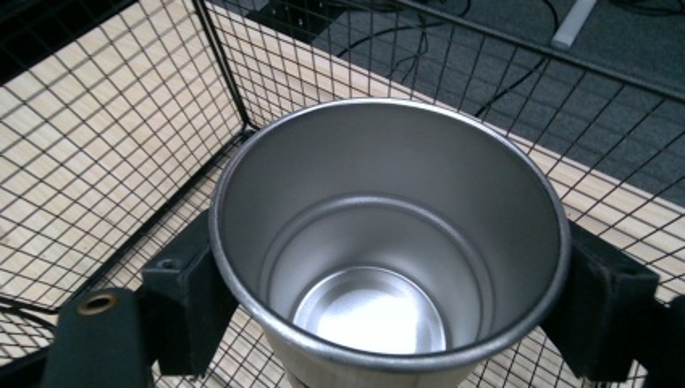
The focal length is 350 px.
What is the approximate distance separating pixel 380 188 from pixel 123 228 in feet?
0.813

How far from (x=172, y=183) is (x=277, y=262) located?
9.08 inches

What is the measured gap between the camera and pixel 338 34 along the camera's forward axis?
121.2 cm

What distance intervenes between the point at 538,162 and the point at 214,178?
0.273 m

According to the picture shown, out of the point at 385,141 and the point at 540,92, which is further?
the point at 540,92

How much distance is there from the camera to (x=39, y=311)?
217 millimetres

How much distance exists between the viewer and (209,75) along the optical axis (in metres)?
0.357

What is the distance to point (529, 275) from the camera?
0.250 feet

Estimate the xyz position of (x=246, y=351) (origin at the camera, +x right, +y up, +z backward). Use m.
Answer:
(-0.062, -0.103, -0.229)

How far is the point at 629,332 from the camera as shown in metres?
0.061

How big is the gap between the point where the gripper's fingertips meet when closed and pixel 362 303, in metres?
0.036

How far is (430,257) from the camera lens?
120mm

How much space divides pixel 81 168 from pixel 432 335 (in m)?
0.331

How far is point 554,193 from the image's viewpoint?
7.2 centimetres

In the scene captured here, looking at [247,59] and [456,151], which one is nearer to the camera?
[456,151]

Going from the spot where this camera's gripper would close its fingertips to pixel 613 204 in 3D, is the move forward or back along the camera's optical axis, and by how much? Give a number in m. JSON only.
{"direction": "forward", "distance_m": 0.157}

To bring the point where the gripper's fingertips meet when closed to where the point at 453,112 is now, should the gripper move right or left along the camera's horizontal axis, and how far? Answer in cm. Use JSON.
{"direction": "right", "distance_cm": 1.9}

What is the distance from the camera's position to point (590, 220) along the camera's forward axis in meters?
0.264

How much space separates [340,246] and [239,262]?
5.5cm

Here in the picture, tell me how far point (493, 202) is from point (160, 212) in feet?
0.870

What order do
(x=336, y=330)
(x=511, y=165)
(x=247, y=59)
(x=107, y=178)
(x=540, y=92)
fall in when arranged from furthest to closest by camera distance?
1. (x=540, y=92)
2. (x=247, y=59)
3. (x=107, y=178)
4. (x=336, y=330)
5. (x=511, y=165)

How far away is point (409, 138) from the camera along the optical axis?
97mm

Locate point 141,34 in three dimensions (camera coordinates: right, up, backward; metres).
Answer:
(-0.227, 0.182, -0.394)

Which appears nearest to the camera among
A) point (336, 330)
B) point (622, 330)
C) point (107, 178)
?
point (622, 330)

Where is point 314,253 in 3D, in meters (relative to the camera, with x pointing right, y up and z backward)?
(-0.009, -0.020, -0.122)

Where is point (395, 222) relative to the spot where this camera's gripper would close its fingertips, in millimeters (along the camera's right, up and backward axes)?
(10, -1, -9)

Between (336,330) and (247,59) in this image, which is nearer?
(336,330)
